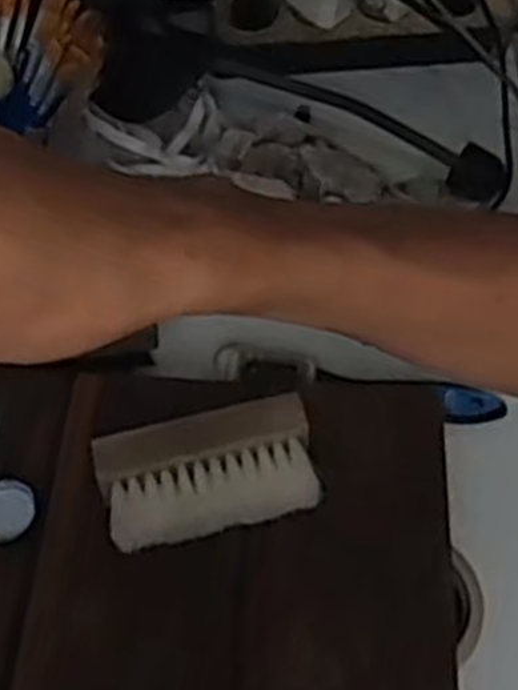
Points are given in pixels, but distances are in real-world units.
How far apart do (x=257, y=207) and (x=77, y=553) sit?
0.204 metres

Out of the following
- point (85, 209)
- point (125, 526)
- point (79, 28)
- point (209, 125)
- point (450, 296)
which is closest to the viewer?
point (85, 209)

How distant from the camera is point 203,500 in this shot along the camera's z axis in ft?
1.509

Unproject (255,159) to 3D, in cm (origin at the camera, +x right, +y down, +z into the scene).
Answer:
(-0.2, -11.2, 61.4)

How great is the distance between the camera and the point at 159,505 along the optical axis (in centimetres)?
45.8

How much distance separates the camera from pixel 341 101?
614 millimetres

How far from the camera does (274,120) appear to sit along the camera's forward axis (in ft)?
2.105

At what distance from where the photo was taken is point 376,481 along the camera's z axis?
19.50 inches

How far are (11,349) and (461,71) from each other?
0.455 m

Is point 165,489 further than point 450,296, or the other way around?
point 165,489

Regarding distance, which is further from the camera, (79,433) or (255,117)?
(255,117)

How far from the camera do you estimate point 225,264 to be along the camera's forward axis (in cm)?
32.6

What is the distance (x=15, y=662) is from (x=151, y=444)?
105 mm

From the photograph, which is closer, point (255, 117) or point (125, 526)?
point (125, 526)

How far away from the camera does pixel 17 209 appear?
29.8 cm

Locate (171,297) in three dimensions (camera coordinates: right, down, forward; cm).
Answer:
(-2.7, -1.5, 32.3)

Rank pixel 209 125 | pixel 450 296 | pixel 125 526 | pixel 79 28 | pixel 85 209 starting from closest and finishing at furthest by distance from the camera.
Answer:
1. pixel 85 209
2. pixel 450 296
3. pixel 125 526
4. pixel 79 28
5. pixel 209 125

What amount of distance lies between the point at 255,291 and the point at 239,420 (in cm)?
14.0

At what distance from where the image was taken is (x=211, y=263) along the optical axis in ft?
1.064

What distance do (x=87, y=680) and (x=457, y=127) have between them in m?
0.411

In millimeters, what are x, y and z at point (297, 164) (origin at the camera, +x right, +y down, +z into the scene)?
(23, -108, 608)

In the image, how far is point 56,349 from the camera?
0.321 meters

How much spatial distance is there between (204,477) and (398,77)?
1.116 ft
